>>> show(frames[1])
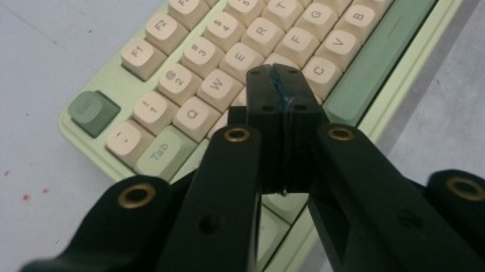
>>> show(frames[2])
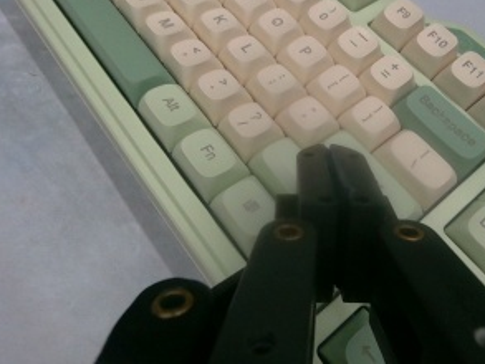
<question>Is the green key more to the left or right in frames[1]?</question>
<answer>Left.</answer>
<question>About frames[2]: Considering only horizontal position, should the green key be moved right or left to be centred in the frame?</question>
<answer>Left.</answer>
